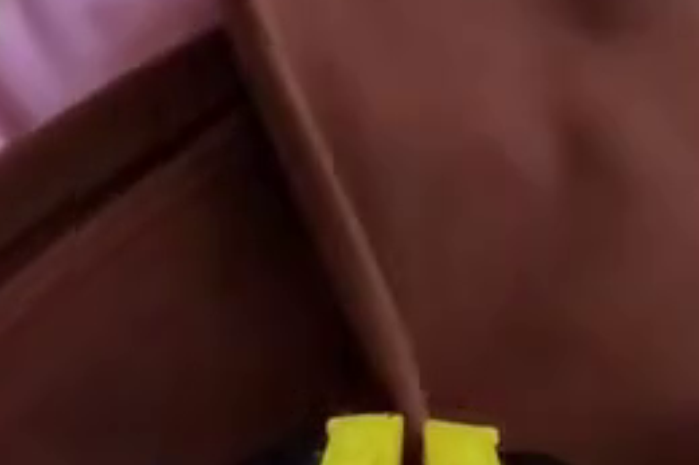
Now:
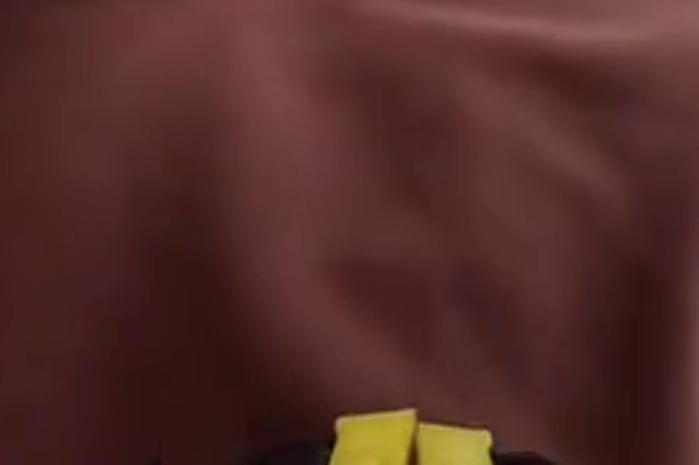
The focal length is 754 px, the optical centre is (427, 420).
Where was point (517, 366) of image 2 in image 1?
out of view
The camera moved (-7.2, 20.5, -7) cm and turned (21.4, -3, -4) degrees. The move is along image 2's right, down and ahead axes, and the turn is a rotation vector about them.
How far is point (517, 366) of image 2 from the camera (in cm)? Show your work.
Same point in image 1: out of view, so can't triangulate
Depth ≈ 21.2 cm
